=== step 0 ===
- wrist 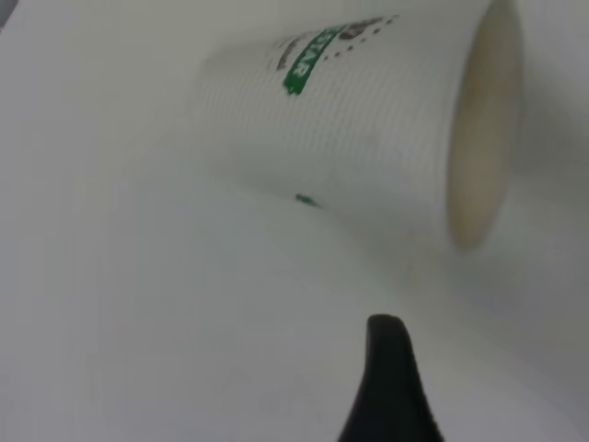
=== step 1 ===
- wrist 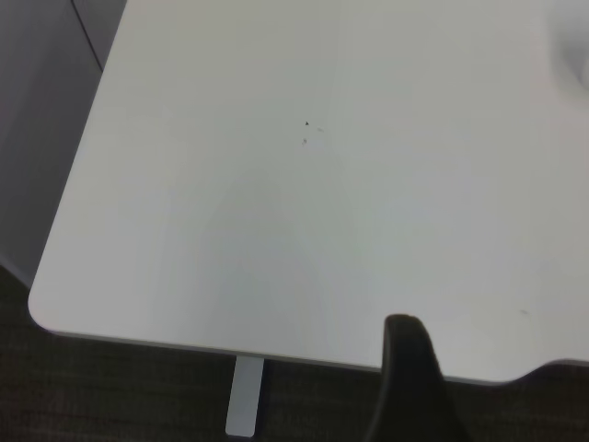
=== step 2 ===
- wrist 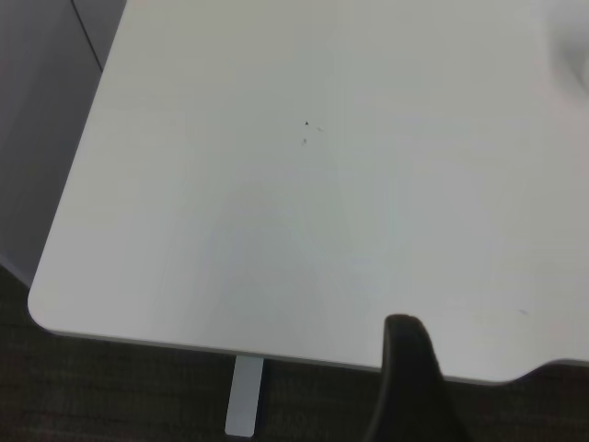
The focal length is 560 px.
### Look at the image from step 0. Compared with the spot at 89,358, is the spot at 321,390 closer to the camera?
yes

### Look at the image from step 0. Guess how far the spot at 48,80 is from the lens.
35.9cm

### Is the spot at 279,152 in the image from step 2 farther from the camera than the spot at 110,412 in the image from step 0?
yes

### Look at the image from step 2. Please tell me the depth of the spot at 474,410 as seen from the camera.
135.8cm

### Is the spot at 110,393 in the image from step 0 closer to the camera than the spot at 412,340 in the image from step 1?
no

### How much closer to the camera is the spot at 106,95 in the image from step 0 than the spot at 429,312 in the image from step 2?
14.5cm

